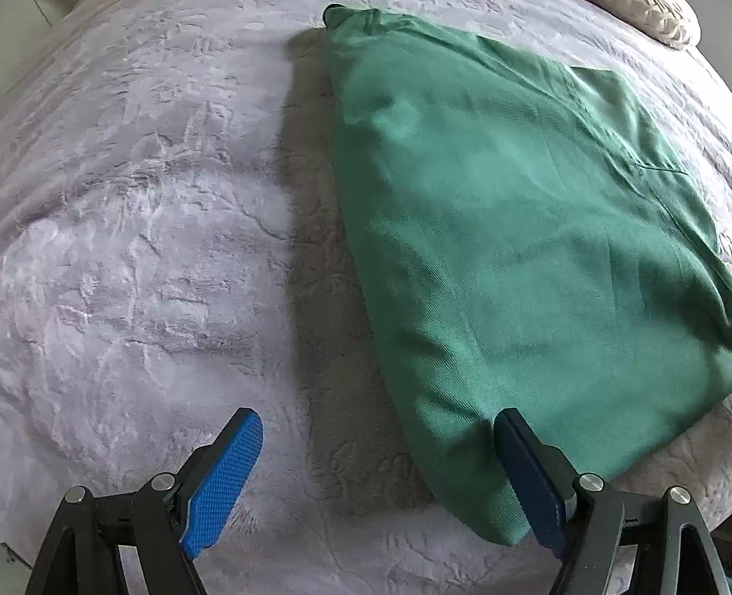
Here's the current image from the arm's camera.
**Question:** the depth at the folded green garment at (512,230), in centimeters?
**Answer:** Depth: 13.9 cm.

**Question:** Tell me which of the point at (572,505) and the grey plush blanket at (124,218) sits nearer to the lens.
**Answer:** The closer one is the point at (572,505).

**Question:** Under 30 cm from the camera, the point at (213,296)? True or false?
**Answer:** true

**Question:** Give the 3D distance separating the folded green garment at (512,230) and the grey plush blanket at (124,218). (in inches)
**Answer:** That's roughly 9.6 in.

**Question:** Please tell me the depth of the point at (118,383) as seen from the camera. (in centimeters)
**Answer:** Somewhere near 15.8 cm.

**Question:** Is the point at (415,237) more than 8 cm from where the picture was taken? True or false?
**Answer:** true

